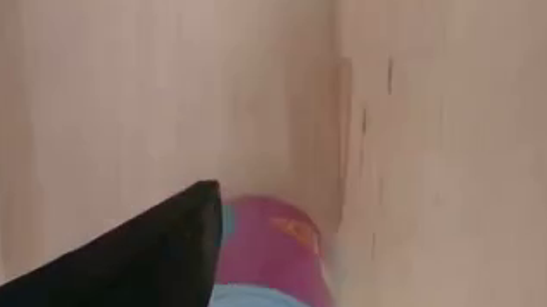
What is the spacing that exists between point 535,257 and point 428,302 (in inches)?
1.99

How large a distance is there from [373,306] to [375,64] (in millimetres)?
103

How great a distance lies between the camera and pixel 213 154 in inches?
8.99

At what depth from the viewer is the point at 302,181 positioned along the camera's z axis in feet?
0.754

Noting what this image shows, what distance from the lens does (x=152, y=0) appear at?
217 mm

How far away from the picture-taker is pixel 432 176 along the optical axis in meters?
0.228

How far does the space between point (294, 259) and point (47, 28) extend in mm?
129

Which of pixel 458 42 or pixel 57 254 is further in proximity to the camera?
pixel 57 254

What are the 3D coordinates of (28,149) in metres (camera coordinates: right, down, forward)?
(-0.093, -0.002, 0.230)

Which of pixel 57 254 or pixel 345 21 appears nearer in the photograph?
pixel 345 21

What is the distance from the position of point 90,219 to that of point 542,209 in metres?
0.187

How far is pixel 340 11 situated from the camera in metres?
0.215

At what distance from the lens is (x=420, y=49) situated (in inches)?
8.54

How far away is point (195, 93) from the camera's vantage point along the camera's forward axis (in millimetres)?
224

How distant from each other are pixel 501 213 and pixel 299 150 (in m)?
0.090

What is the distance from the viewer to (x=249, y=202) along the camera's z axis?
22.6 centimetres

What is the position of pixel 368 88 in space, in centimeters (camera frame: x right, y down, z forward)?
(3.9, -2.6, 22.1)

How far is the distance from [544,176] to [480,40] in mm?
65

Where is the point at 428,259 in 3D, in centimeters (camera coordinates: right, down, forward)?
(6.7, 4.5, 23.5)

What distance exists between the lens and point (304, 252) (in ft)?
0.629
